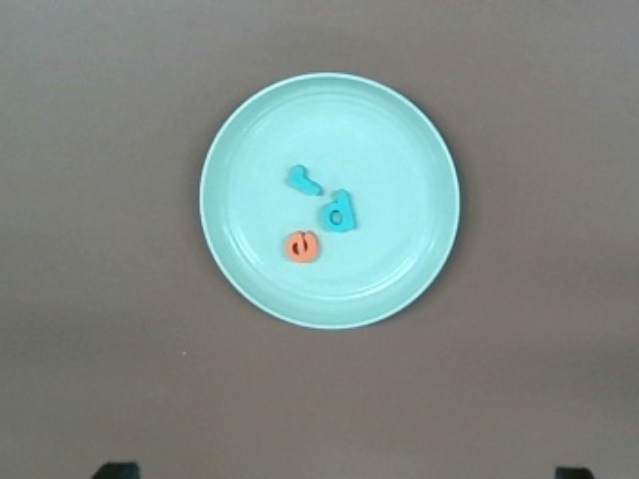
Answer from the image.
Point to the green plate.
(396, 153)
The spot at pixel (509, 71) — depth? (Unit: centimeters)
52 cm.
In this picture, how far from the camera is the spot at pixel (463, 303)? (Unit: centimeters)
57 cm.
